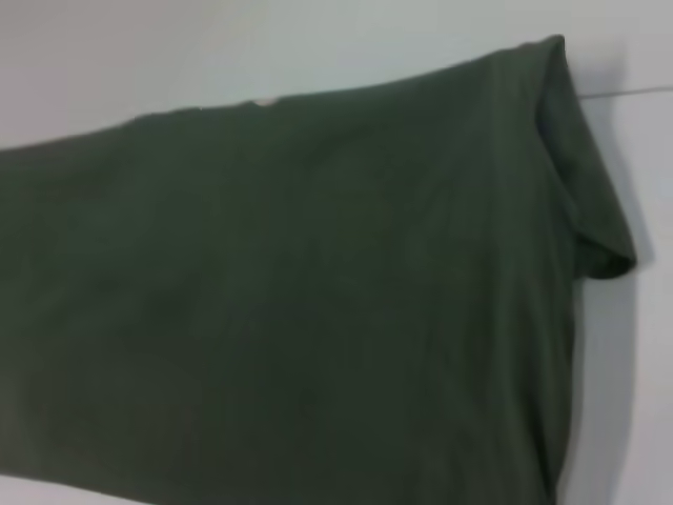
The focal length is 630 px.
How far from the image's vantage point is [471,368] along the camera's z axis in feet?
0.927

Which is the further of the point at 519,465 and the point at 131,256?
the point at 131,256

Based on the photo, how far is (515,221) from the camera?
1.012 ft

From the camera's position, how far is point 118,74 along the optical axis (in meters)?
0.541

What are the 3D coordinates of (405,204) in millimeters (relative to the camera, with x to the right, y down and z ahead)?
(34, -27, 346)

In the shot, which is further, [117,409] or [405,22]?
[405,22]

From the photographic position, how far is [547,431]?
0.853 feet

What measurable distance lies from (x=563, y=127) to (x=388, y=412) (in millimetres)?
166

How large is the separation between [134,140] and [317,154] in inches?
6.57

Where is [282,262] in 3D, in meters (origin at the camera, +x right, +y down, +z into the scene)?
(-0.034, 0.005, 0.362)

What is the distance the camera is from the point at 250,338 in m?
0.343

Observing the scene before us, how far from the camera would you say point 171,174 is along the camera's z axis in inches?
17.43

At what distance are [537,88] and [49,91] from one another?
0.438 meters

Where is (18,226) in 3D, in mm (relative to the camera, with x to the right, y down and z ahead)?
(-244, -21, 484)

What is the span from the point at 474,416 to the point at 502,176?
12.3 cm

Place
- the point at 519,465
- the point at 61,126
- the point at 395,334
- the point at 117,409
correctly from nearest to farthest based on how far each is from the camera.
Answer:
the point at 519,465 → the point at 395,334 → the point at 117,409 → the point at 61,126

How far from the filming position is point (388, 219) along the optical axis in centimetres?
34.6

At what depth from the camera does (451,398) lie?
280mm

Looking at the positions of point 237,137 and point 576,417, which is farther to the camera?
point 237,137

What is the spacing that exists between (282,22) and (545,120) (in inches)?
9.44

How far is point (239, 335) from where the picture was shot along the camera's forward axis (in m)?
0.347

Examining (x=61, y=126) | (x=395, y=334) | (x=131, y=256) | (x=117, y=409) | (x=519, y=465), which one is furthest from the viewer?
(x=61, y=126)

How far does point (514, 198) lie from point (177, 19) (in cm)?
36.6
